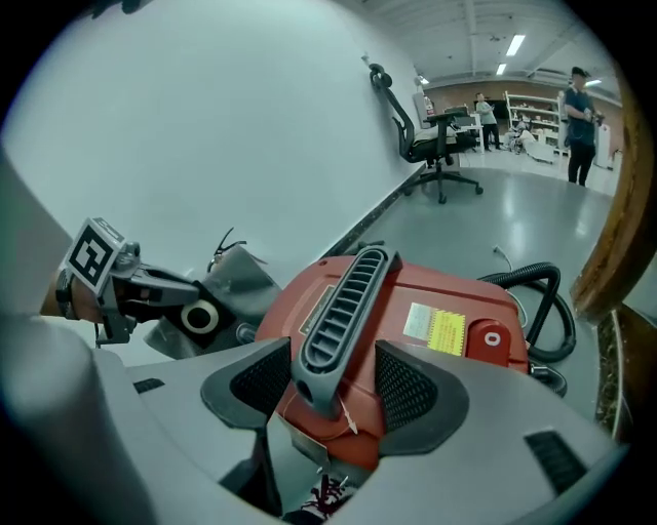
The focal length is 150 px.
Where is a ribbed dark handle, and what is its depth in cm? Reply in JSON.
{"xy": [345, 309], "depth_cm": 9.8}
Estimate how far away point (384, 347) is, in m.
0.069
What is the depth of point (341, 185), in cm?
83.5
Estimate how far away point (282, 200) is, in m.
0.634
